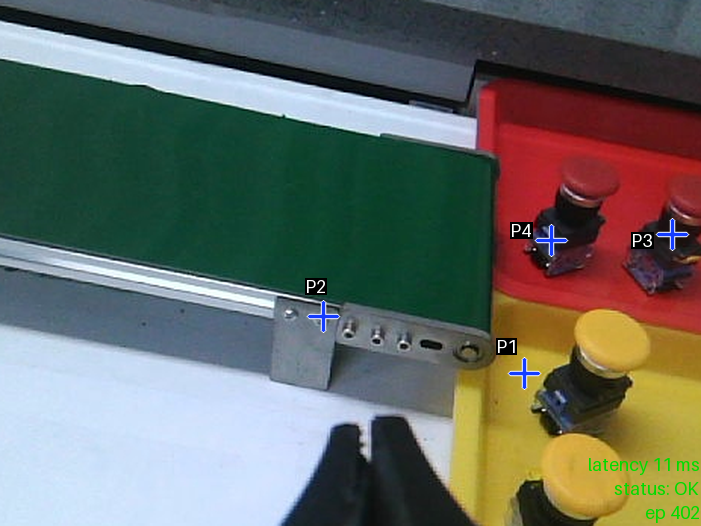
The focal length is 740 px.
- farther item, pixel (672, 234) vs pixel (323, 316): pixel (672, 234)
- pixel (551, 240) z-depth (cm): 48.9
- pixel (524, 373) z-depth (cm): 44.4
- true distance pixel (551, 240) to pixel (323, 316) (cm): 19.0
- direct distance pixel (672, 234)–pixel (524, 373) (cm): 13.4
